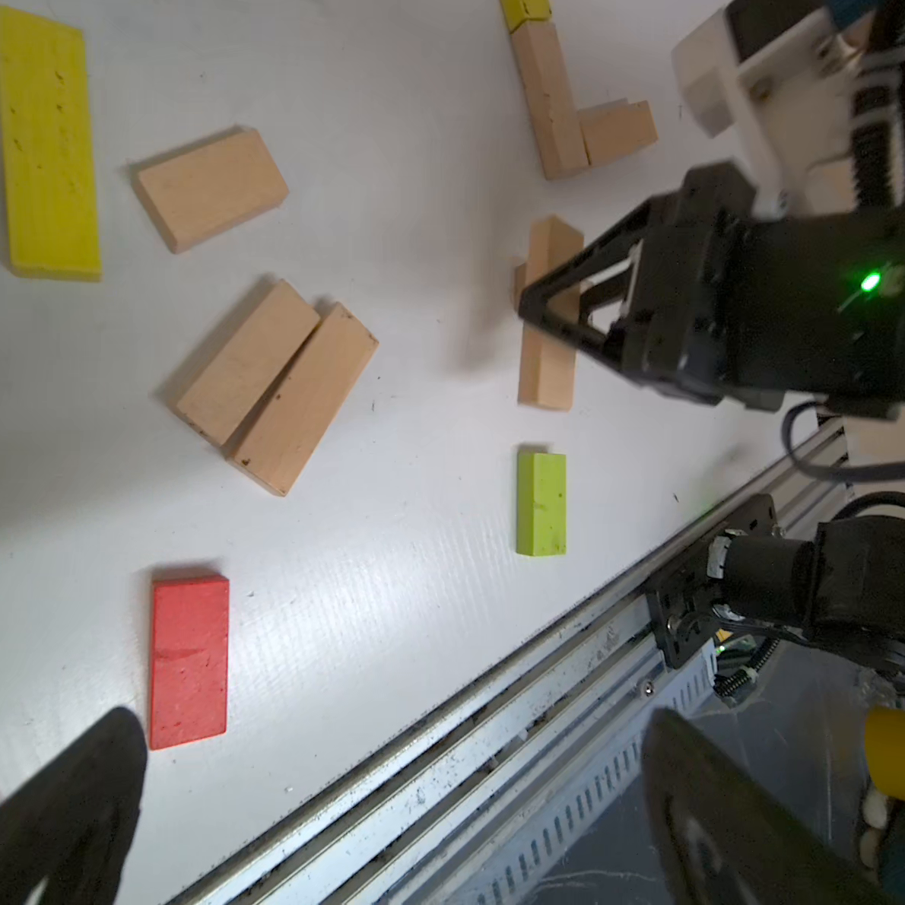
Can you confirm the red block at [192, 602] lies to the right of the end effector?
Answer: No
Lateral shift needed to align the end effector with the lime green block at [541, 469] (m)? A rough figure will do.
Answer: Right by 0.09 meters
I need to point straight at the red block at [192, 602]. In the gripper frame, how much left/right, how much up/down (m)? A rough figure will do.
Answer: Left by 0.08 meters; down by 0.06 meters
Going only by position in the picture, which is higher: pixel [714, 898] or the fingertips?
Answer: The fingertips
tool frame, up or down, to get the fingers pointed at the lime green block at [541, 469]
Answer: Down
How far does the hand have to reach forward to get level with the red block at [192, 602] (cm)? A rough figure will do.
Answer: 10 centimeters
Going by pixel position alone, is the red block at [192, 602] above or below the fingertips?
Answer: Above
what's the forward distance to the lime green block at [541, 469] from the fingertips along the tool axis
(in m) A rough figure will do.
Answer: 0.21 meters
